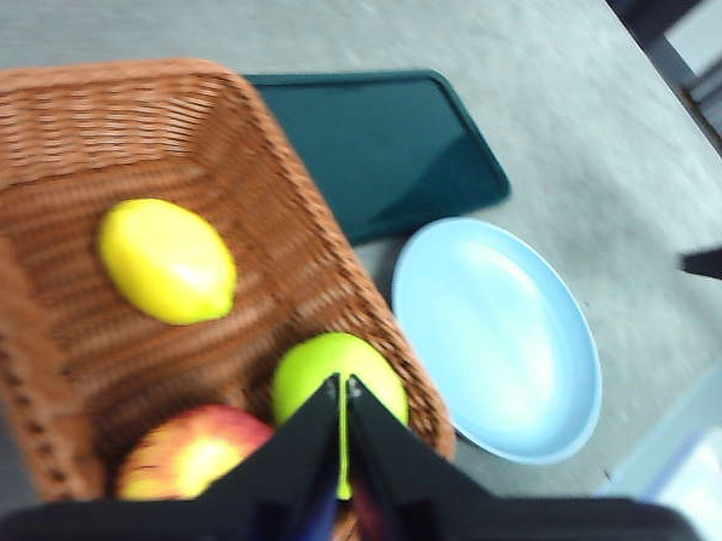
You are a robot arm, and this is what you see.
The sideways correction needed to align the end effector with the green apple at (x=365, y=360) is 1.2 centimeters to the right.
In the wrist view, the vertical jog that puts the tool tip in line with the red apple at (x=183, y=455) is 7.8 centimeters down.
The lateral shift required before the jaws line up with the brown wicker basket at (x=19, y=149) is 17.9 centimeters to the left.
The side of the gripper that the lemon at (x=167, y=260) is on is the left.
Looking down the gripper's axis, the fingertips are behind the red apple at (x=183, y=455) by 7.6 centimeters.
